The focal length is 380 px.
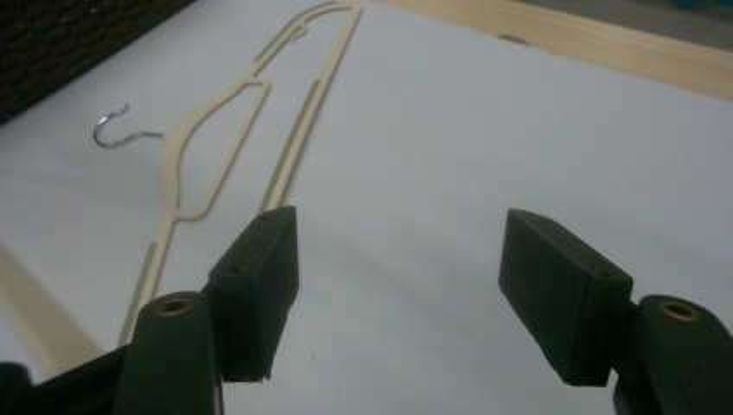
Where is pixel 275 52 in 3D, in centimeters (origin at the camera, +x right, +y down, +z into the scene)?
(-9.1, -15.7, 37.9)

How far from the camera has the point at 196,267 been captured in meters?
0.254

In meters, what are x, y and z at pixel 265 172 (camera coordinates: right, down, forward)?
(-0.078, -0.028, 0.293)

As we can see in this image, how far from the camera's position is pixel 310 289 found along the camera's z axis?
0.771ft

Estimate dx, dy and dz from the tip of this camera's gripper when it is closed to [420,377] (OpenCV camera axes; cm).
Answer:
(2.0, 8.4, 8.7)

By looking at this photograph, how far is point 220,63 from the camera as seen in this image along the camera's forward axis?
382 millimetres

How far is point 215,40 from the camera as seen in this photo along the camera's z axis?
1.331 ft

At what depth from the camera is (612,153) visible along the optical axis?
26.1cm

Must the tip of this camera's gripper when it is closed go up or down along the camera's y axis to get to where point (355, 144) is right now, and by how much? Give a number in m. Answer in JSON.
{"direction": "up", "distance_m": 0.056}

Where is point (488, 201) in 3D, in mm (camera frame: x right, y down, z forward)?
(82, -4, 253)

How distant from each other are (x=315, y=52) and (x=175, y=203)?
19.6 cm

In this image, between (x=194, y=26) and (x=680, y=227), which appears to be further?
(x=194, y=26)

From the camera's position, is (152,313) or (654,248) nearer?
(152,313)

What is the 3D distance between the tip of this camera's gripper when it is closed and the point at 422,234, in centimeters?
13.7

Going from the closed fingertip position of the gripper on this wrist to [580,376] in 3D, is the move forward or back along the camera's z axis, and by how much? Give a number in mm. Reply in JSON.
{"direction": "back", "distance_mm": 39}

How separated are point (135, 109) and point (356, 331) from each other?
11.98 inches

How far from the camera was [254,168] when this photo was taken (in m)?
0.296

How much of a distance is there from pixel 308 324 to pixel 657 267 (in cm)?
20.5

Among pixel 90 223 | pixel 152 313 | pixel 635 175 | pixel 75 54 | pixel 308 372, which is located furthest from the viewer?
pixel 75 54

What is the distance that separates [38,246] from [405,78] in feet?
1.049

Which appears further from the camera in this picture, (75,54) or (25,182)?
(75,54)

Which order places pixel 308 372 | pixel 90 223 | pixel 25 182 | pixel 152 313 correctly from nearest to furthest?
pixel 152 313 < pixel 308 372 < pixel 90 223 < pixel 25 182

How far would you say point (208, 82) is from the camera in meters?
0.366

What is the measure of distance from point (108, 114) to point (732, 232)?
1.616 ft

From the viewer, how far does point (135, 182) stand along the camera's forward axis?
11.99 inches

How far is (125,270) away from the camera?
260 millimetres

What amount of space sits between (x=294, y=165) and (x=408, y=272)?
125 mm
